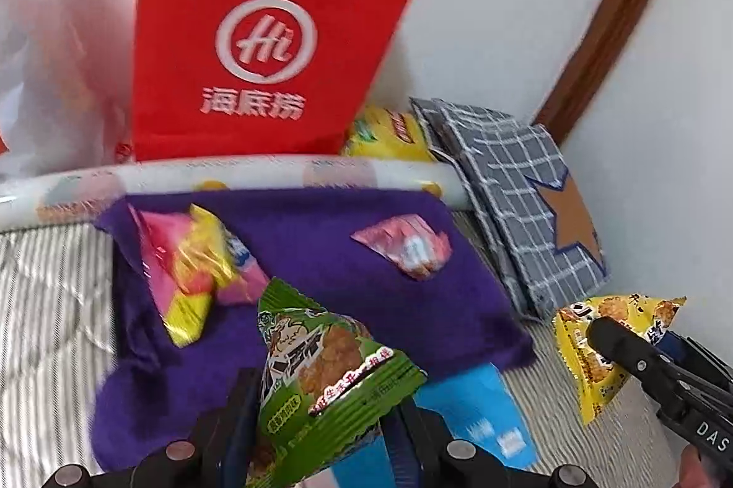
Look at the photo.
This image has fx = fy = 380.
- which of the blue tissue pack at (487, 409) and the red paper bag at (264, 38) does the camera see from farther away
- the red paper bag
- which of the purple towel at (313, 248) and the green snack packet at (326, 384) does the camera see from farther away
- the purple towel
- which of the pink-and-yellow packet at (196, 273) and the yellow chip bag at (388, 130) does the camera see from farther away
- the yellow chip bag
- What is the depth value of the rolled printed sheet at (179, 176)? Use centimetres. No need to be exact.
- 30 centimetres
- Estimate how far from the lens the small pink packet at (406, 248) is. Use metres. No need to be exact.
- 0.33 metres
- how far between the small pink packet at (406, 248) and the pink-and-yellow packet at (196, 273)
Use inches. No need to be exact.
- 7 inches
